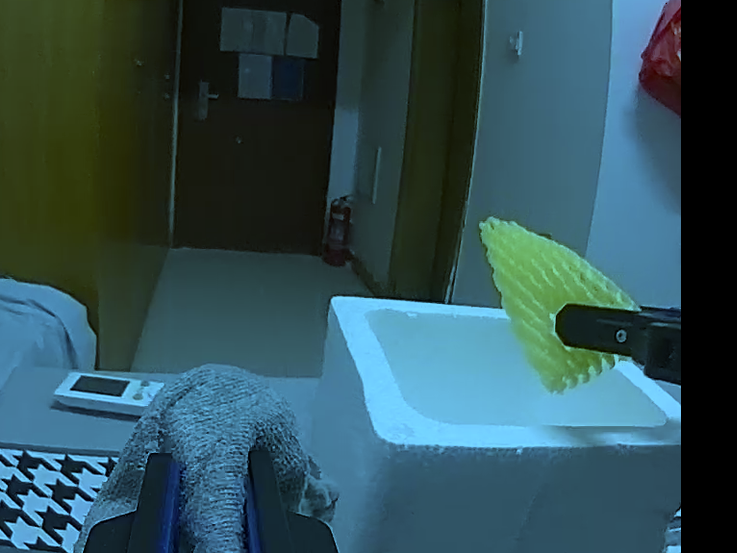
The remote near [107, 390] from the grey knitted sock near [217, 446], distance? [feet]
about 1.5 ft
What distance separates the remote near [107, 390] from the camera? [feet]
about 1.7 ft
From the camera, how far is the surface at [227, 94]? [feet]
about 12.2 ft
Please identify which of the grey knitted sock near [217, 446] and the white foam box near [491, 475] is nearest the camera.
the grey knitted sock
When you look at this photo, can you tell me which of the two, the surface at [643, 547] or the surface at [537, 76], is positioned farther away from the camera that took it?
the surface at [537, 76]
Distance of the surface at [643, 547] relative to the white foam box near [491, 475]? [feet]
about 0.4 ft
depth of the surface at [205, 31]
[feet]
about 11.8 ft
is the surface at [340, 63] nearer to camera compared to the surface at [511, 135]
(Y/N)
N
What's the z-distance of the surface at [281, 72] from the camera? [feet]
about 12.3 ft
